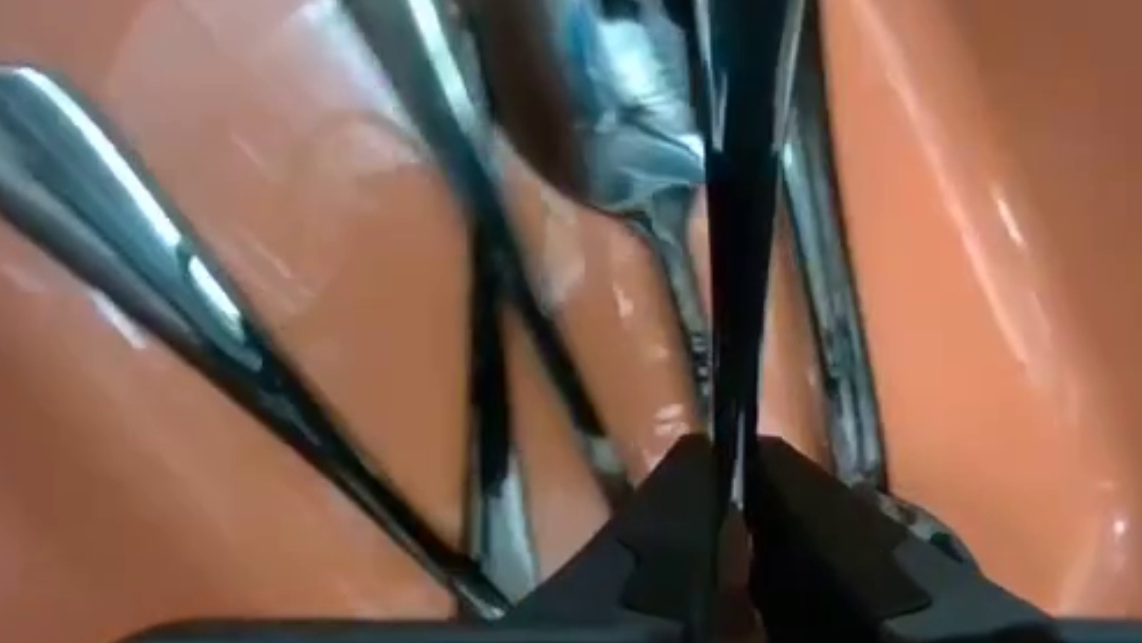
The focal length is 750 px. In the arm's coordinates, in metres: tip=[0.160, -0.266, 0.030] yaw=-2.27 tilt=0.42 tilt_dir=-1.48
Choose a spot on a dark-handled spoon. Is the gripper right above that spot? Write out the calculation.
Dark-handled spoon: at (26, 142)
Going straight down, the gripper lands at: (669, 432)
Gap right in the image ≈ -0.097 m
Gap up in the image ≈ 0.047 m
Image right, in the arm's axes = (cos(yaw), sin(yaw)) = (cos(-2.27), sin(-2.27)) = (-0.644, -0.765)
Image up, in the arm's axes = (-sin(yaw), cos(yaw)) = (0.765, -0.644)
Move = gap right * image right + gap up * image up = -0.097 * (-0.644, -0.765) + 0.047 * (0.765, -0.644) = (0.098, 0.044) m
Target = tip + move = (0.160, -0.266) + (0.098, 0.044) = (0.258, -0.222) m
Distance to move = sqrt(0.098^2 + 0.044^2) = 0.107 m
Lined up (within 0.02 m)? 0.107 >= 0.02, so no
